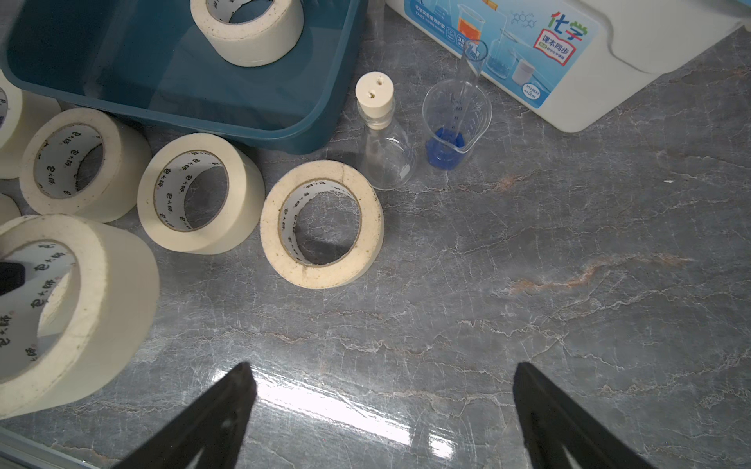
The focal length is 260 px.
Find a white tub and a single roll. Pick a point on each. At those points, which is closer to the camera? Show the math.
White tub: at (650, 40), depth ≈ 16.6 cm
Single roll: at (251, 44), depth ≈ 29.2 cm
Comparison: 16.6 < 29.2
Closer: white tub
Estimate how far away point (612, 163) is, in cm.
27.6
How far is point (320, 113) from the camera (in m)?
0.231
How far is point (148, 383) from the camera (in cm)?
27.3
